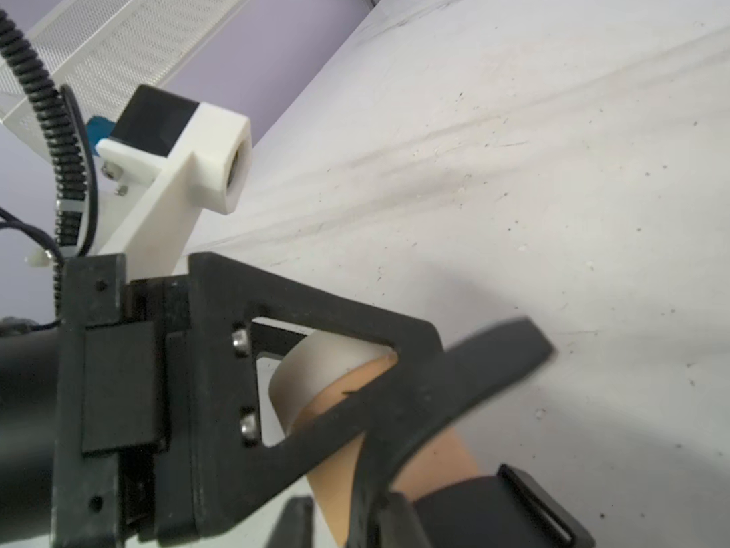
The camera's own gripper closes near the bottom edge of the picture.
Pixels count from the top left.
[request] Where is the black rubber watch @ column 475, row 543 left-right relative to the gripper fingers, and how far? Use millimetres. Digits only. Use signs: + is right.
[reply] +32
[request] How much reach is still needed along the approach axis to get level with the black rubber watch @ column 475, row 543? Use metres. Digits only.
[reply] 0.007
